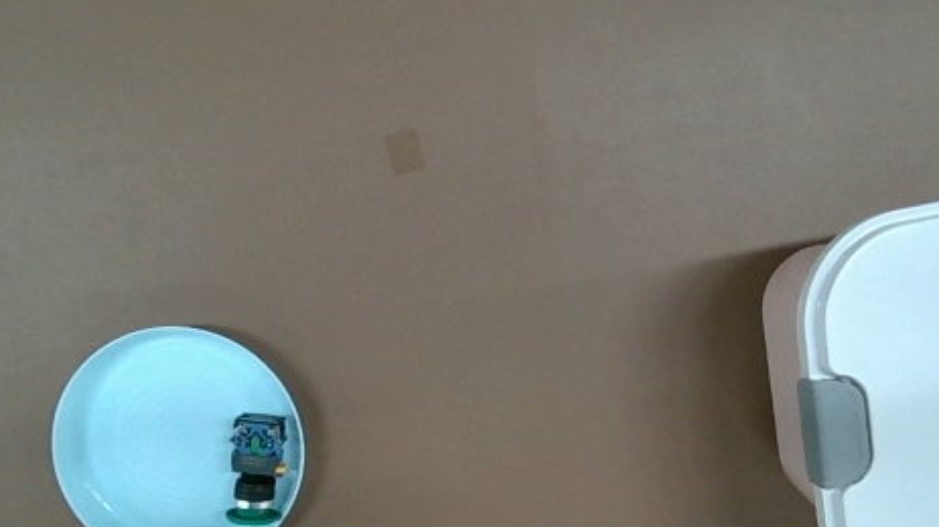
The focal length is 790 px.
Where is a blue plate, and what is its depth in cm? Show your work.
Location: (145, 414)
Endpoints: (53, 447), (303, 447)
Apparent size = 303 - 53 = 250 px
Physical size ~ 18.4 cm
Distance = focal length * physical size / apparent size = 790 * 18.4 / 250 = 58.1 cm
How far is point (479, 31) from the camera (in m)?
0.558
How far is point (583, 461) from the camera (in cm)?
60.6
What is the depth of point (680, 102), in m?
0.569
